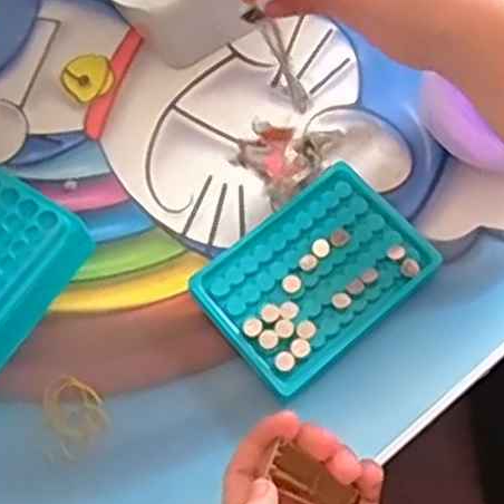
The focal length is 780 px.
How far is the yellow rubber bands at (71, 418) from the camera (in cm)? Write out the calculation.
Edge pixels: (48, 390), (97, 439)
Actual span ≈ 4.1 cm
Span in pixels = √((97 − 48)² + (439 − 390)²) = 69 px
Depth = focal length × actual span / span in pixels = 780 × 4.1 / 69 = 46.3 cm
